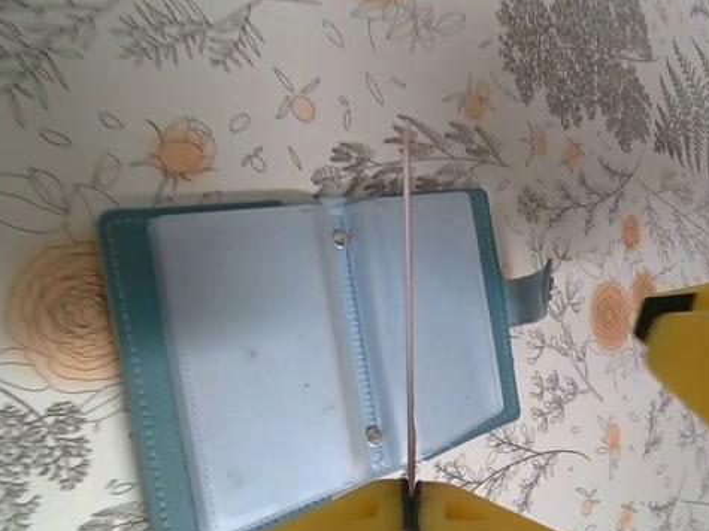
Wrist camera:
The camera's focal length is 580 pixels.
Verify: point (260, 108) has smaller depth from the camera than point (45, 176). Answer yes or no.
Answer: no
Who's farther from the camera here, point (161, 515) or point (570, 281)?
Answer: point (570, 281)
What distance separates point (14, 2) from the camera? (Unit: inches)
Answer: about 6 in
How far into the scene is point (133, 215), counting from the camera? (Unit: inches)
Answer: about 7 in
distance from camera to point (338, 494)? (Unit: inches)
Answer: about 7 in
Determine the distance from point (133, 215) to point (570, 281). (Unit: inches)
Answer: about 8 in
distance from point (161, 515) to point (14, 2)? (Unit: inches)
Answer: about 6 in
